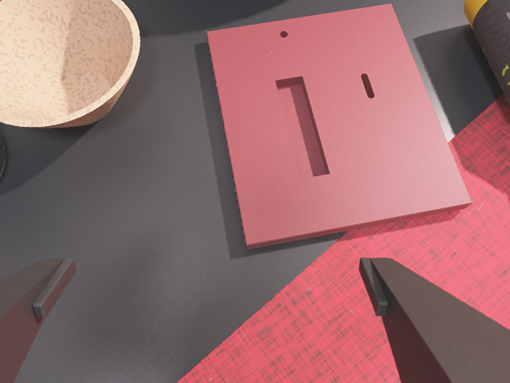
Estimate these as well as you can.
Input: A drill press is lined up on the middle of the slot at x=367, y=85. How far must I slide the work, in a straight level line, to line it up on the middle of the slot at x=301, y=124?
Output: About 5.0 centimeters.
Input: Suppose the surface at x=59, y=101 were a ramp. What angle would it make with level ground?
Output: About 0°.
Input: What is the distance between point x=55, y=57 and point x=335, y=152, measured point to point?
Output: About 18.3 centimeters.
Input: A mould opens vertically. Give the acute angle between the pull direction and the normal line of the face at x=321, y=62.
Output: About 0°.
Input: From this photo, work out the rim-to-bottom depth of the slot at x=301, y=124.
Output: About 0.8 centimeters.
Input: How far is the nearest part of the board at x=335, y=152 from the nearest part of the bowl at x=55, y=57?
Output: About 4.9 centimeters.
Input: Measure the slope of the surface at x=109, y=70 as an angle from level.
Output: About 57°.
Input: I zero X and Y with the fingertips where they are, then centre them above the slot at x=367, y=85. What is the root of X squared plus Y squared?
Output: About 15.3 centimeters.
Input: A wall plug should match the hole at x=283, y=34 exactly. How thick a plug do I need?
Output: About 0.5 centimeters.
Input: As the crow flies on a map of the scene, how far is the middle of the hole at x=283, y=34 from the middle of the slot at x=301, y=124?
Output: About 6.8 centimeters.
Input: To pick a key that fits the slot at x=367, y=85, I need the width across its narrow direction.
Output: About 0.4 centimeters.
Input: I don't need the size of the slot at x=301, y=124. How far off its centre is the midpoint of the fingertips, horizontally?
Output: About 11.0 centimeters.
